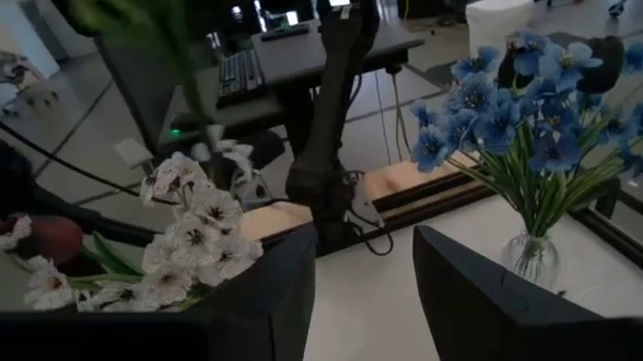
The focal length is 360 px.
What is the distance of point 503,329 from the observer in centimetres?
6.0

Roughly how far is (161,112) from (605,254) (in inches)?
61.57

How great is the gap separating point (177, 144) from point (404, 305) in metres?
0.741

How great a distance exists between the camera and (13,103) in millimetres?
4397

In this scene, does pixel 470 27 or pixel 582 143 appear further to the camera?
pixel 470 27

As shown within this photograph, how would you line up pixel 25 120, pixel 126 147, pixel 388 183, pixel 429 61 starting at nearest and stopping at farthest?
pixel 388 183 < pixel 126 147 < pixel 429 61 < pixel 25 120

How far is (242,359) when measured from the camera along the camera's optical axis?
0.153 ft

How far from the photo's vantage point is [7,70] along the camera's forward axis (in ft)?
14.338

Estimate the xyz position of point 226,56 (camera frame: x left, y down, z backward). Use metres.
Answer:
(0.369, -0.486, -1.399)

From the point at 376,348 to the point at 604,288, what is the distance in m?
0.308

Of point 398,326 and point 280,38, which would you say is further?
point 280,38

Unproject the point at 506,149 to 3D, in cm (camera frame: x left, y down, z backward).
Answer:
(-13.0, -2.2, -24.4)

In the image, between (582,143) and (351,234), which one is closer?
(582,143)

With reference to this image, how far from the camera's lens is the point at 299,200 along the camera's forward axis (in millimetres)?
547

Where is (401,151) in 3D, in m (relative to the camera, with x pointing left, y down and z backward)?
(-0.523, -0.188, -2.299)

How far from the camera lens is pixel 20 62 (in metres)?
4.518

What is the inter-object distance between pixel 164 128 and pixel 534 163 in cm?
96.4

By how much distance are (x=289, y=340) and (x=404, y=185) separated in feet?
2.068

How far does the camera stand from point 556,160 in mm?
265

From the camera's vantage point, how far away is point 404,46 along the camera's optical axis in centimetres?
96.9

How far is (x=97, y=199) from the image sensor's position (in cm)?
249.1

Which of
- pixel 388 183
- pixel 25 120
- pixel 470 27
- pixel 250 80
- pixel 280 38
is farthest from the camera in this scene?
pixel 25 120

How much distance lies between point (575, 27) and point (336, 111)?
3937 millimetres
